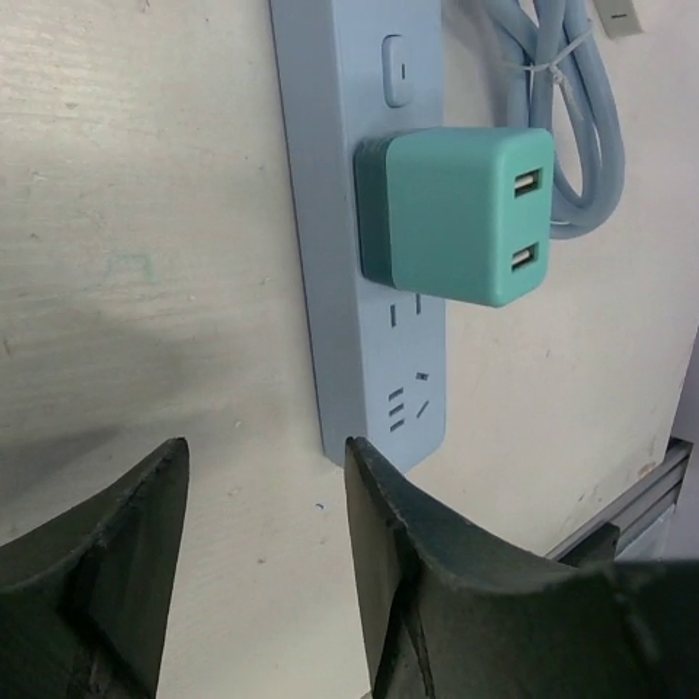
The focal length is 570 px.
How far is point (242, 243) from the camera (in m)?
0.169
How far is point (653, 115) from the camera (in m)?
0.338
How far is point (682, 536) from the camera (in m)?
0.631
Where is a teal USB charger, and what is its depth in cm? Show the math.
Location: (453, 200)
Endpoints: (358, 217), (549, 217)
Size in pixels = 549 - 358 = 191 px
True size ≈ 4.9 cm
Depth = focal length * true size / size in pixels = 570 * 4.9 / 191 = 14.6 cm
